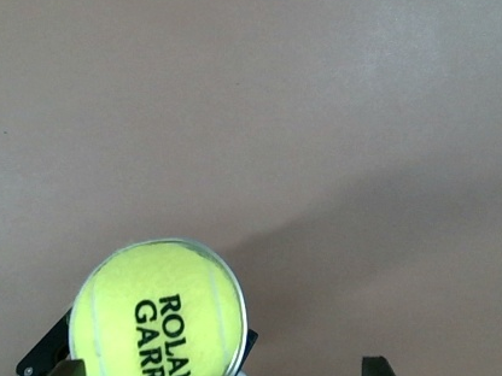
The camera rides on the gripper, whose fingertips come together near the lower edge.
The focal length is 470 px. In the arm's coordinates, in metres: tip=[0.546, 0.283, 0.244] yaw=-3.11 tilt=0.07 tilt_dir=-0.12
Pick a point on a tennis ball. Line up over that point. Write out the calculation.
Tennis ball: pixel (158, 329)
Spot straight below the gripper: (236, 325)
Gap right in the picture ≈ -0.031 m
Gap up in the picture ≈ 0.002 m
Picture right, in the arm's axes = (cos(yaw), sin(yaw)) = (cos(-3.11), sin(-3.11)) = (-1.000, -0.032)
Picture up, in the arm's axes = (-sin(yaw), cos(yaw)) = (0.032, -1.000)
Move = gap right * picture right + gap up * picture up = -0.031 * (-1.000, -0.032) + 0.002 * (0.032, -1.000) = (0.031, -0.001) m
Goal = tip + move = (0.546, 0.283) + (0.031, -0.001) = (0.577, 0.282) m
Length of the move = sqrt(0.031^2 + (-0.001)^2) = 0.031 m
Lined up already (within 0.02 m)? 0.031 >= 0.02, so no
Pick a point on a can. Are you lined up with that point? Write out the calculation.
Can: pixel (226, 280)
Spot straight below the gripper: (236, 325)
Gap right in the picture ≈ -0.004 m
Gap up in the picture ≈ 0.018 m
Picture right, in the arm's axes = (cos(yaw), sin(yaw)) = (cos(-3.11), sin(-3.11)) = (-1.000, -0.032)
Picture up, in the arm's axes = (-sin(yaw), cos(yaw)) = (0.032, -1.000)
Move = gap right * picture right + gap up * picture up = -0.004 * (-1.000, -0.032) + 0.018 * (0.032, -1.000) = (0.005, -0.018) m
Goal = tip + move = (0.546, 0.283) + (0.005, -0.018) = (0.551, 0.265) m
Length of the move = sqrt(0.005^2 + (-0.018)^2) = 0.019 m
Lined up (within 0.02 m)? 0.019 < 0.02, so yes
